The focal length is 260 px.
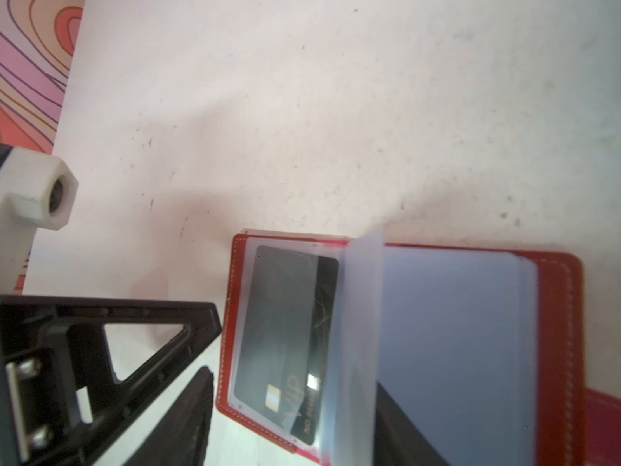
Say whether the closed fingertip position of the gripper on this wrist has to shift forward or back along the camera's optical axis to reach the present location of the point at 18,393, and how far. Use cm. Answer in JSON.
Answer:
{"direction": "back", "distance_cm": 2.2}

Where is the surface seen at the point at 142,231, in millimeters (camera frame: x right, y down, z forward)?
(-159, -2, 229)

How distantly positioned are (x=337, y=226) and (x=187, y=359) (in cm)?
9.5

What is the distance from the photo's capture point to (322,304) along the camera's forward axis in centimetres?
13.3

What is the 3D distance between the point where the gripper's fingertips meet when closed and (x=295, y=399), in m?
0.048

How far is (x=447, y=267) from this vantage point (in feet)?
0.373

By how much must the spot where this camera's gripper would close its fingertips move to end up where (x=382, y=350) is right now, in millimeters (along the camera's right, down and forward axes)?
(44, -2, 25)

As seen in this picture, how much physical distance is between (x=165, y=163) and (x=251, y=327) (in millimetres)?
168

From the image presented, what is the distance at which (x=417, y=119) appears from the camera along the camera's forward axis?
0.134m

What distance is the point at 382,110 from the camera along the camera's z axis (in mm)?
142

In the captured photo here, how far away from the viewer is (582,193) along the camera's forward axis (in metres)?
0.106

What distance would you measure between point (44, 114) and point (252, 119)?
49.5 cm

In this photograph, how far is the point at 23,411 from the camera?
0.236 feet

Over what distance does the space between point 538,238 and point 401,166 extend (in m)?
0.058

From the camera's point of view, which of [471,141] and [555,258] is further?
[471,141]

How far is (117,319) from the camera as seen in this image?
0.315ft

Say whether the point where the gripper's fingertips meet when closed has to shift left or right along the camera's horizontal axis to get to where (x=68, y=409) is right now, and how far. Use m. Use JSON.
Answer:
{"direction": "left", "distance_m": 0.071}

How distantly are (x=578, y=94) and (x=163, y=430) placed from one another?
0.565 ft

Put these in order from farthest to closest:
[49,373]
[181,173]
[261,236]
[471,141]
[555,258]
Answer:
1. [181,173]
2. [261,236]
3. [471,141]
4. [555,258]
5. [49,373]

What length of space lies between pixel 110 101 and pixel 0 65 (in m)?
0.261

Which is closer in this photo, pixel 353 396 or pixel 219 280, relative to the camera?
pixel 353 396

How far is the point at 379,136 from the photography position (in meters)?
0.141

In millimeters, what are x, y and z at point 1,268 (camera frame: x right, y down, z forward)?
(-146, 15, 105)

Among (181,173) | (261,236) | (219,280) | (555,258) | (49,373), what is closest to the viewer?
(49,373)

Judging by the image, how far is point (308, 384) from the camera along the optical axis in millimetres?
130

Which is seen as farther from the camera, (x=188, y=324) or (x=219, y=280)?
(x=219, y=280)

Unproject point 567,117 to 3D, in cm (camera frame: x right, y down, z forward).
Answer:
(9.5, -4.0, 11.1)
